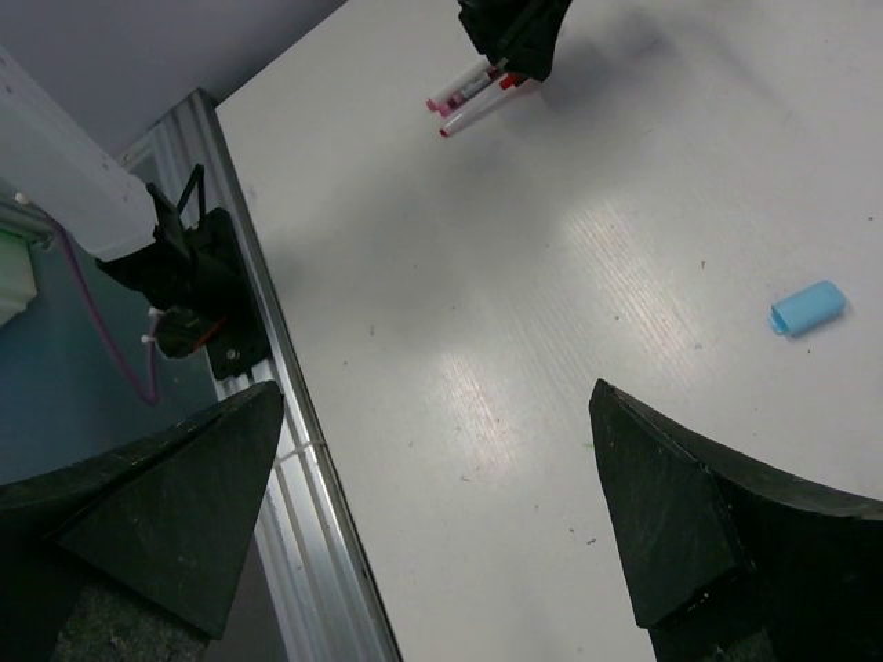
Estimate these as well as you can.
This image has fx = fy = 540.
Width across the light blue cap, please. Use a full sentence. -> A grasp on the light blue cap requires a jaw opening of about 27 mm.
